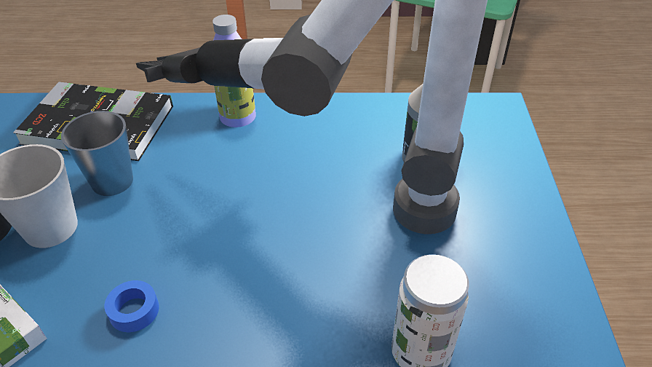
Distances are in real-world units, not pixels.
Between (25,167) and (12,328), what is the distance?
0.200 meters

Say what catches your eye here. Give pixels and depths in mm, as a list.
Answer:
- jar [429, 312]: 499 mm
- cup [103, 161]: 708 mm

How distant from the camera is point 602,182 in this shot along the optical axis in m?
2.062

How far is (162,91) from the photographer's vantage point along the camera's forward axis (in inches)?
96.92

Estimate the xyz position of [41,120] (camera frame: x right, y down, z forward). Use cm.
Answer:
(-40.5, -9.0, 83.6)

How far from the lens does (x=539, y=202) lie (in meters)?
0.746

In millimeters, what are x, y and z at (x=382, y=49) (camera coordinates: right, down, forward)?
(257, -609, 2678)

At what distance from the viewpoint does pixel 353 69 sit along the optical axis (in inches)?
101.07

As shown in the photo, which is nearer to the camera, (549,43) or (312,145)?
(312,145)

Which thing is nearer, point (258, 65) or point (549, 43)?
point (258, 65)

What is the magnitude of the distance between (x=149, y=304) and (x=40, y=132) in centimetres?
34.9

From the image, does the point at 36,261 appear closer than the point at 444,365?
No

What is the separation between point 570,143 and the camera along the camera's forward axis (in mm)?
2212

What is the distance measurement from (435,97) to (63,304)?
1.495 feet

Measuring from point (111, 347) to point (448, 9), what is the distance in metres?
0.469

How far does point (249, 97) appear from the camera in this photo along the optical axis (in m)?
0.834

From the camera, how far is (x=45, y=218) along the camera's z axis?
661 mm

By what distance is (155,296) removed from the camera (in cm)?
62.6
